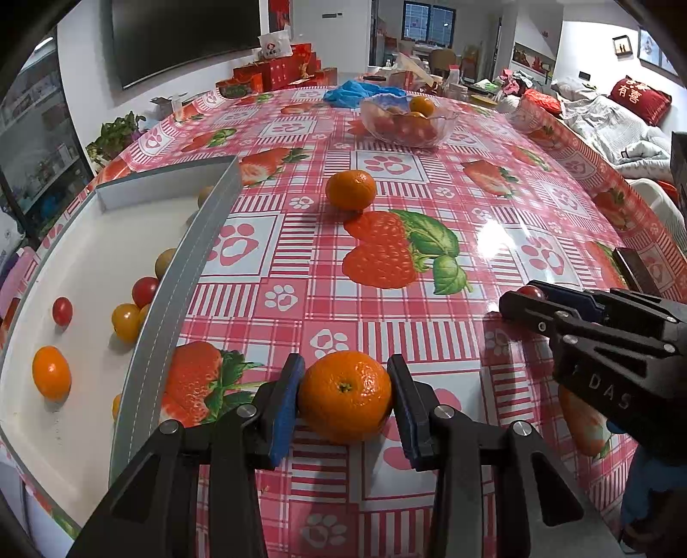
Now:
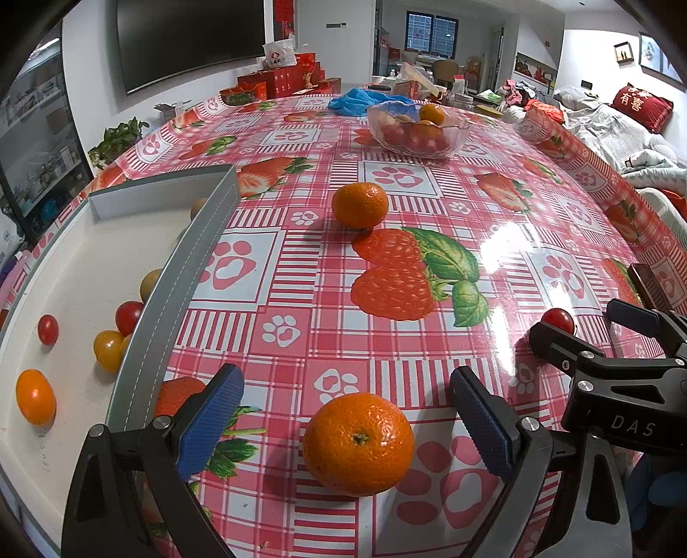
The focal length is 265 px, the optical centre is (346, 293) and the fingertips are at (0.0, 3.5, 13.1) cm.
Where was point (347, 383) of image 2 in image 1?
[339, 340]
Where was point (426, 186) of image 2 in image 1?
[414, 172]
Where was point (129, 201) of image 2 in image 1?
[135, 192]
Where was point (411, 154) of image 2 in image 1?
[401, 143]
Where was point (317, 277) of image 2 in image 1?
[313, 252]
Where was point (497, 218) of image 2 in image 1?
[480, 202]
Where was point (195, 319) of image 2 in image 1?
[204, 292]
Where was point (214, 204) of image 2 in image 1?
[219, 193]
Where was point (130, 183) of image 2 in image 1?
[135, 175]
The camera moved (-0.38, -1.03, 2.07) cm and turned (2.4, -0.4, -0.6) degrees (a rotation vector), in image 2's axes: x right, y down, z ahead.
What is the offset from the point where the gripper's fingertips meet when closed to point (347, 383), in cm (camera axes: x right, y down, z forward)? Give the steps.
Same point in image 1: (339, 340)
Lens distortion: small
With the camera's turn undone = (339, 340) rotated by (-2.4, 0.4, 0.6) degrees = (340, 351)
Parallax in y = 351 - 383 = -32 px
Pixels from centre = 351 - 293 = 58 px
Depth = (focal length * move down - pixels from centre * move ahead) / parallax = (265 * (-1.03) - 58 * 2.07) / (-32) = (-272.95 - 120.06) / (-32) = -393.01 / (-32) = 12.3 cm
Right of the camera = (x - centre x) * depth / focal length = (347 - 346) * 12.3 / 265 = 0.0 cm
Down from the camera = (y - centre y) * depth / focal length = (383 - 293) * 12.3 / 265 = 4.2 cm
From the fingertips = (right, down, depth) - fingertips = (0.0, 4.2, 12.3) - (0.0, 3.5, 13.1) = (0.0, 0.7, -0.8) cm
Between the fingers? yes
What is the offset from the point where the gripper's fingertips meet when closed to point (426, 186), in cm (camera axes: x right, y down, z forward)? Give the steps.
Same point in image 1: (414, 172)
Lens distortion: too large to triangulate
Estimated depth: about 22.7 cm
Right of the camera: about 7.6 cm
Down from the camera: about -10.1 cm
From the fingertips = (right, down, depth) - fingertips = (7.6, -10.1, 22.7) - (0.0, 3.5, 13.1) = (7.6, -13.6, 9.6) cm
Between the fingers? no
